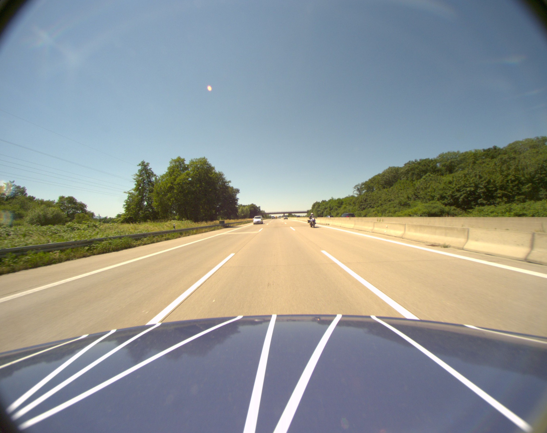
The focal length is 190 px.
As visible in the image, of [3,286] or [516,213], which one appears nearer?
[3,286]

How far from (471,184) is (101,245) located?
57.9 m

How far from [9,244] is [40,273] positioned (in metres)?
3.24

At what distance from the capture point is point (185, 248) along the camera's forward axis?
36.1 ft

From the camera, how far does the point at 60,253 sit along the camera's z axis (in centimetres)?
842

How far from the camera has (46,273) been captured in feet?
21.9

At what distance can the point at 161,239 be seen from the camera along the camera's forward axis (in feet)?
50.0

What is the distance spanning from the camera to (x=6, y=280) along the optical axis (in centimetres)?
585

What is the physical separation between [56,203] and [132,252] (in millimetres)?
100729

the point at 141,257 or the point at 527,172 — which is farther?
the point at 527,172

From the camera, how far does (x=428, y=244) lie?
29.0ft

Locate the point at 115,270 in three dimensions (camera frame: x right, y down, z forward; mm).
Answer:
(-5482, 1790, 6608)

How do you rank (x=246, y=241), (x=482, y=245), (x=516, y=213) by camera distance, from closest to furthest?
(x=482, y=245), (x=246, y=241), (x=516, y=213)

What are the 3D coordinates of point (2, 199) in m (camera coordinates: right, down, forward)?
(-101.03, -7.22, 71.18)

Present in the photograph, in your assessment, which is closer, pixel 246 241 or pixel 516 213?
pixel 246 241

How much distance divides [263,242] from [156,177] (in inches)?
1540

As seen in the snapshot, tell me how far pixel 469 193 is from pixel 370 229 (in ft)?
131

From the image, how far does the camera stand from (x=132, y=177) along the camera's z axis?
4731 cm

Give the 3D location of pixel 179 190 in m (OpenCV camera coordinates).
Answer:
(-15.98, -4.76, 32.31)

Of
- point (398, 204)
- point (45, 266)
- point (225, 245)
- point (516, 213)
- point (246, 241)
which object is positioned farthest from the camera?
point (398, 204)

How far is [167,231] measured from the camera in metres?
17.9

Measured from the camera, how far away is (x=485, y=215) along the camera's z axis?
89.3 ft

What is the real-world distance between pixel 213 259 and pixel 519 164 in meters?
64.0
